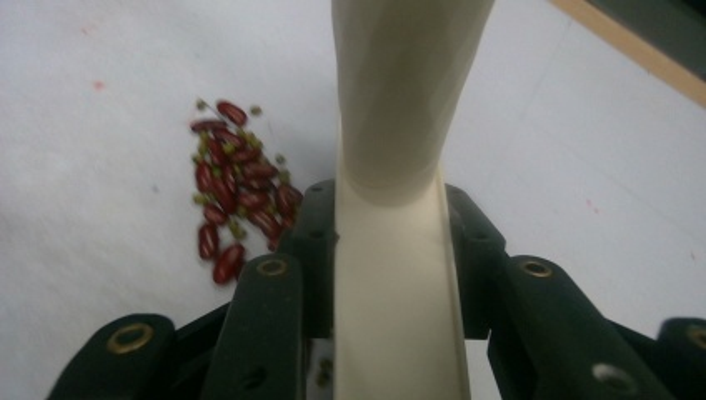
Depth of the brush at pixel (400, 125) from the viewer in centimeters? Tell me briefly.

About 7.5 centimeters.

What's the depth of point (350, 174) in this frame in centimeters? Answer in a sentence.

It's 9.6 centimeters away.

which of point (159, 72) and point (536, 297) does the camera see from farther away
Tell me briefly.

point (159, 72)

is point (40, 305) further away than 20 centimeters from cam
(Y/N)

N.

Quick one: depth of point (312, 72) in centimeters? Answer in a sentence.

The depth is 20.2 centimeters.

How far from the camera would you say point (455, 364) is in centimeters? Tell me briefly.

7.1 centimeters, roughly.

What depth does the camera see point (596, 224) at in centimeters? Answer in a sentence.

Point (596, 224) sits about 21.4 centimeters away.

